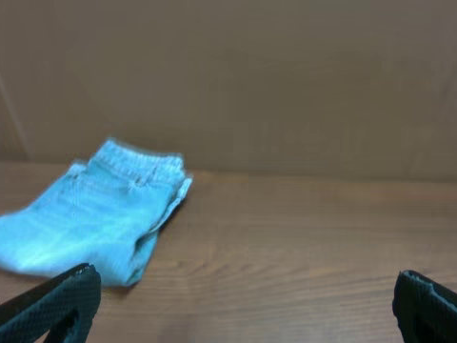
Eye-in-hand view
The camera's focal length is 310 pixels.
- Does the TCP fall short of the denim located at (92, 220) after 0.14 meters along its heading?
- Yep.
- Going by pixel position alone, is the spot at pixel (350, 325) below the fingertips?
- Yep.
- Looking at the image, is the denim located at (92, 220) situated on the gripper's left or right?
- Left, I think.
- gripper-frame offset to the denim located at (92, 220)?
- Shift 0.233 meters to the left, 0.193 meters down and 0.307 meters forward.
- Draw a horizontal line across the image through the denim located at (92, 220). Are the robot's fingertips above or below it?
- In the image, the robot's fingertips are below the denim located at (92, 220).
